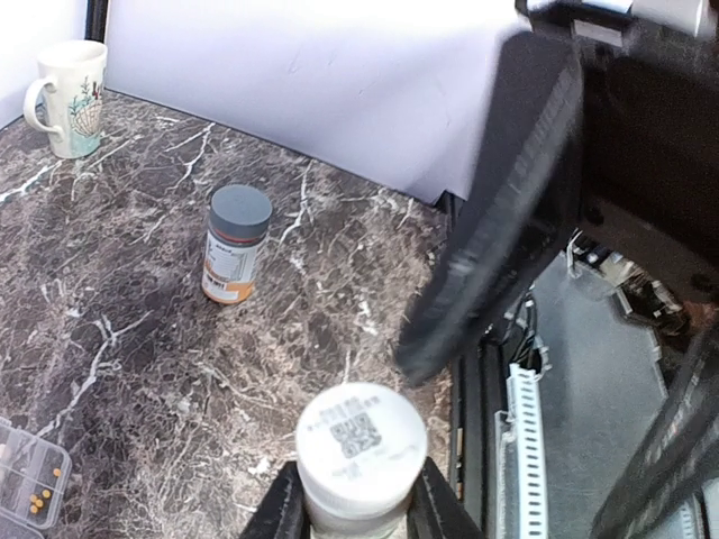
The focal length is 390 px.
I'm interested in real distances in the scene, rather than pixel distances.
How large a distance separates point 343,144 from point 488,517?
1.919ft

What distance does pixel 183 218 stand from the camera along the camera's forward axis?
0.413 metres

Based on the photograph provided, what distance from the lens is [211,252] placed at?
313 millimetres

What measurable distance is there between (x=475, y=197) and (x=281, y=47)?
59.8 cm

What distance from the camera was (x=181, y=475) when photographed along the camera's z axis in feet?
0.803

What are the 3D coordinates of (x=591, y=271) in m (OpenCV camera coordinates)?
(0.504, 0.000, 0.698)

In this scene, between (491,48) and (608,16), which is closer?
(608,16)

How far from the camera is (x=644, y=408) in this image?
1.575 ft

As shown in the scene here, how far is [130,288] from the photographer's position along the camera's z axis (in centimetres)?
33.2

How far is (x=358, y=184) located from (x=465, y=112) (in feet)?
0.695

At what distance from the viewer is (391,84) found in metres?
0.558

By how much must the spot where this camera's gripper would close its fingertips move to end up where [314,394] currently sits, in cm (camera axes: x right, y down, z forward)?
(-3.5, 5.7, 24.2)

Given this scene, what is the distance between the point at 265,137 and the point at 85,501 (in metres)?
0.610

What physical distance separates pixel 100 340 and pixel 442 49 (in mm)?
576

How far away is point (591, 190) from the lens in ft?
0.308

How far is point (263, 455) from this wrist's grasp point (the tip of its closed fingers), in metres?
0.222

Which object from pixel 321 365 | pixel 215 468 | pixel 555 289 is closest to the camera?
pixel 215 468

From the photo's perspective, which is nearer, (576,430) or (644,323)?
(576,430)

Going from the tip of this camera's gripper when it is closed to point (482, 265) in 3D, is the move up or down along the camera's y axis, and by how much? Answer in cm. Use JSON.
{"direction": "up", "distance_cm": 5.5}

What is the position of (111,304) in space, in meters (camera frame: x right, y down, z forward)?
(-0.222, 0.031, 0.312)

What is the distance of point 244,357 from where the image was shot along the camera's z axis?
33.3cm

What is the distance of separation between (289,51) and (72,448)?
1.947ft

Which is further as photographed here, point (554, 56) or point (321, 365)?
point (321, 365)

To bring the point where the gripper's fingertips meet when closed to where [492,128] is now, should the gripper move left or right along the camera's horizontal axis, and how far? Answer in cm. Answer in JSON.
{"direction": "right", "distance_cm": 2.5}

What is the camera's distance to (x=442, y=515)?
6.3 centimetres

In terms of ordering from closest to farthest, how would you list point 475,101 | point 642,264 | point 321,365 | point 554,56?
point 554,56
point 642,264
point 321,365
point 475,101

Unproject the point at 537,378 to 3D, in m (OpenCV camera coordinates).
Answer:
(0.238, 0.137, 0.438)
